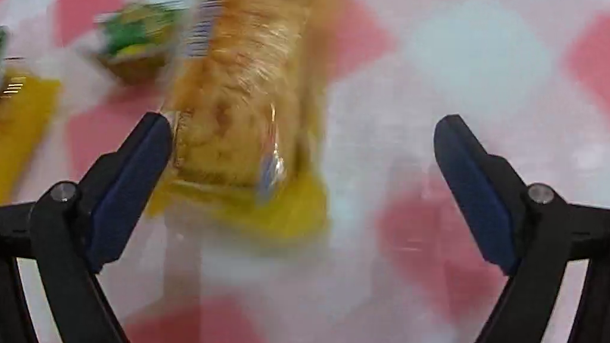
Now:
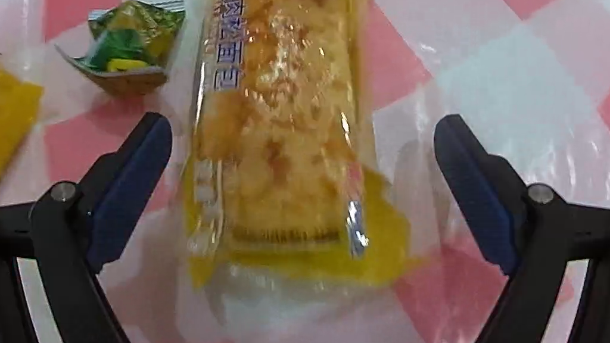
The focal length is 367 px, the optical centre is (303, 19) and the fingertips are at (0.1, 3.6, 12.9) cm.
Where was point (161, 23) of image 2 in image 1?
[162, 17]
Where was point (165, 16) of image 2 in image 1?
[165, 12]
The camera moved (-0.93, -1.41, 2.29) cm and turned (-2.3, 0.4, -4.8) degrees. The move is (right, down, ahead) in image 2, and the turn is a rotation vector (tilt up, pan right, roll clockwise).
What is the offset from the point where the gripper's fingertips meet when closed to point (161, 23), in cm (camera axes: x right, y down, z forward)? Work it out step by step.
Match in image 1: (162, 17)
Lens distortion: small
Corrected for the turn = (162, 17) rotated by (2.3, -0.4, 4.8) degrees = (160, -10)
Disparity in y = -10 - 23 = -33 px
Pixels from centre = -10 - 19 = -29 px
Depth = (focal length * move down - pixels from centre * move ahead) / disparity = (367 * (-1.41) - (-29) * 2.29) / (-33) = (-517.47 - (-66.41)) / (-33) = -451.06 / (-33) = 13.7 cm
Right of the camera ~ -5.6 cm
Down from the camera ~ 0.2 cm
Offset = (right, down, depth) - fingertips = (-5.6, 0.2, 13.7) - (0.1, 3.6, 12.9) = (-5.7, -3.4, 0.8) cm
Between the fingers? no
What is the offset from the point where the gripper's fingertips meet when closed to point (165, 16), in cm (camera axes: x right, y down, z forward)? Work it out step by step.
Match in image 1: (165, 12)
Lens distortion: small
Corrected for the turn = (165, 12) rotated by (2.3, -0.4, 4.8) degrees = (163, -14)
Disparity in y = -14 - 16 = -30 px
Pixels from centre = -14 - 19 = -33 px
Depth = (focal length * move down - pixels from centre * move ahead) / disparity = (367 * (-1.41) - (-33) * 2.29) / (-30) = (-517.47 - (-75.57)) / (-30) = -441.9 / (-30) = 14.7 cm
Right of the camera ~ -5.8 cm
Down from the camera ~ -0.1 cm
Offset = (right, down, depth) - fingertips = (-5.8, -0.1, 14.7) - (0.1, 3.6, 12.9) = (-5.9, -3.7, 1.8) cm
Between the fingers? no
